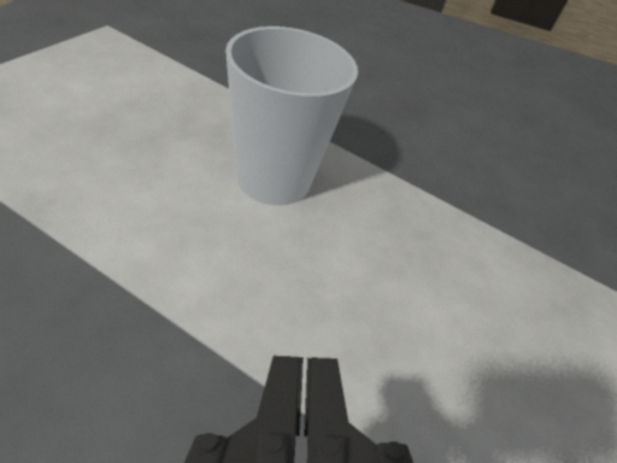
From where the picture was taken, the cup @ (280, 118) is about 27.8 cm away.
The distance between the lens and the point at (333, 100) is 27.7 cm.
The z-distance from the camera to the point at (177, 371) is 25.2 cm.
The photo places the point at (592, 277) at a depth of 35.8 cm.
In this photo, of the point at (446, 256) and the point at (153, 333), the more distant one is the point at (446, 256).
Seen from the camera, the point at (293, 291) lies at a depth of 29.8 cm.
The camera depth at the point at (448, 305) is 31.2 cm.
